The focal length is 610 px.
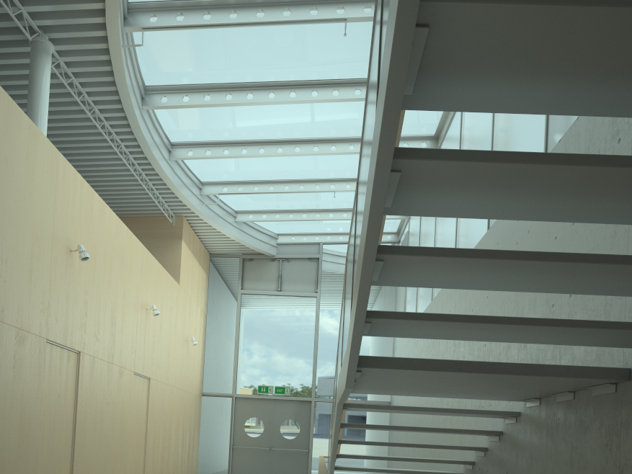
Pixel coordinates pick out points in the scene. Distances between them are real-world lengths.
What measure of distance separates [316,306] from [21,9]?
9.77 meters

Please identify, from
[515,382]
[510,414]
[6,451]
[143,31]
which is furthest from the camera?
[143,31]

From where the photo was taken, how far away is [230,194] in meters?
12.8

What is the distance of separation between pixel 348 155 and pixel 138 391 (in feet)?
18.2

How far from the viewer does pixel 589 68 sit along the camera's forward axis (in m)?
1.92

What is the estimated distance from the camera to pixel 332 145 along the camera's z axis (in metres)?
11.2

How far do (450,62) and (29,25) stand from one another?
6.55 m

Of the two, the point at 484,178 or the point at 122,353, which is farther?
the point at 122,353

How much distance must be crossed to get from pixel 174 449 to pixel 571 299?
964 centimetres

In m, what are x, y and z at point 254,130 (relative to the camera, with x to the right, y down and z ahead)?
(-1.00, -1.63, 10.79)

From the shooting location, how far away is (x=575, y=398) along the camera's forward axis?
401 cm

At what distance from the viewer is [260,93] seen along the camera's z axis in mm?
9546

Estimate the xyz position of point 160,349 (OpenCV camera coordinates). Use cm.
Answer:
(-284, 199, 1105)

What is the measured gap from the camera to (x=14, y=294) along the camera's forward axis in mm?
5925

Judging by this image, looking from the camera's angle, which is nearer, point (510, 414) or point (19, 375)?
point (510, 414)

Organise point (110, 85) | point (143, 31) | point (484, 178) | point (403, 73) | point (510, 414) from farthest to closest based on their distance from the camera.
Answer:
point (110, 85) > point (143, 31) > point (510, 414) > point (484, 178) > point (403, 73)

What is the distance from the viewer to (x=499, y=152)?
83.6 inches

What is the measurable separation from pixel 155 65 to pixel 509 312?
5.80 metres

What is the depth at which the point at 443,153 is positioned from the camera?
212 cm

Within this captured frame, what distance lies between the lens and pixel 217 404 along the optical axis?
48.4 feet

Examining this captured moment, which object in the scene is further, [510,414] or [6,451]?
[6,451]

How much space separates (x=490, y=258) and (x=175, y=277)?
35.5 ft

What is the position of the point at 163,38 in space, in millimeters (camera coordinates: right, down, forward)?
(-1867, -2296, 8467)
